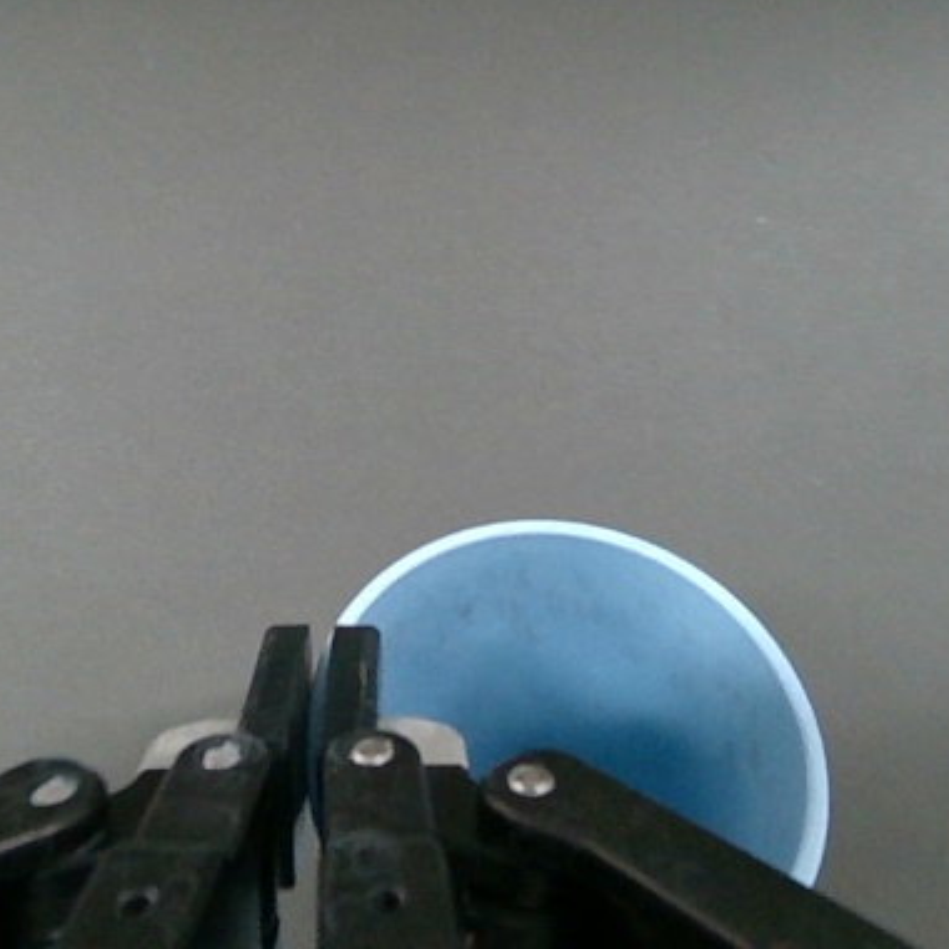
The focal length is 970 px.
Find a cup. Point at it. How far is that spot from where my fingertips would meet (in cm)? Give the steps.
Where the fingertips would meet: pixel (324, 726), depth ≈ 16.4 cm
Cup: pixel (535, 635), depth ≈ 20.1 cm
Ahead = object depth - fingertip depth = 20.1 - 16.4 = 3.7 cm
Right of the fingertips ≈ 4.2 cm
Down from the fingertips ≈ -0.5 cm
Distance = √(ahead² + right² + down²) = √(3.7² + 4.2² + (-0.5)²) = 5.6 cm
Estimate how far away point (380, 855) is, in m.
0.093
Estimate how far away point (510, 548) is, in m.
0.192
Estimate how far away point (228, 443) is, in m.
0.297
